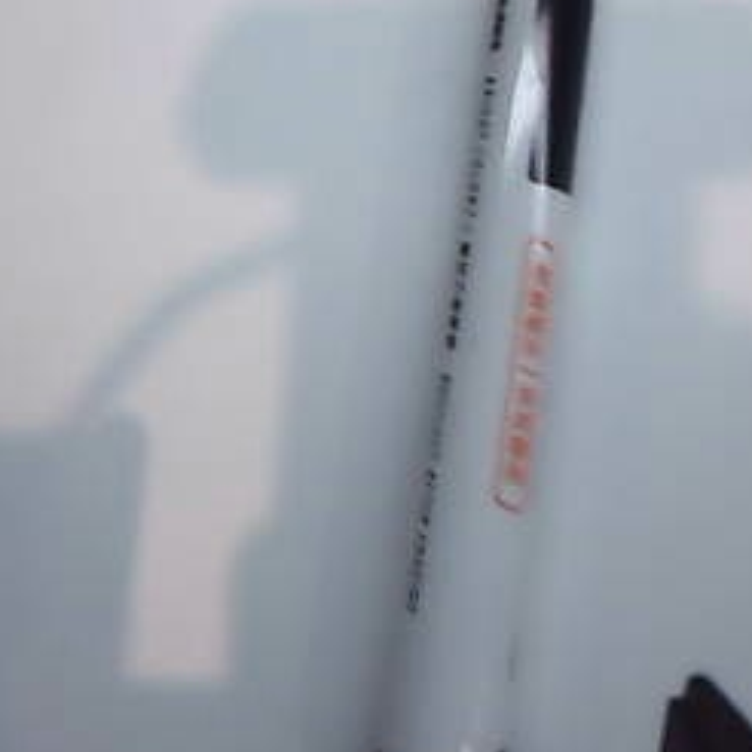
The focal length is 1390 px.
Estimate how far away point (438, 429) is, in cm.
18.2
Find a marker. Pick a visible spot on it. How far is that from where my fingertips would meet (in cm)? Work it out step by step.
Where the fingertips would meet: pixel (245, 729), depth ≈ 9.6 cm
Marker: pixel (441, 744), depth ≈ 17.2 cm
Forward = object depth − fingertip depth = 17.2 − 9.6 = 7.6 cm
Right of the fingertips ≈ 1.7 cm
Down from the fingertips ≈ 3.1 cm
Straight-line distance = √(forward² + right² + down²) = √(7.6² + 1.7² + 3.1²) = 8.4 cm
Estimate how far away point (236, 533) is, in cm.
19.4
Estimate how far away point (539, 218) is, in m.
0.183
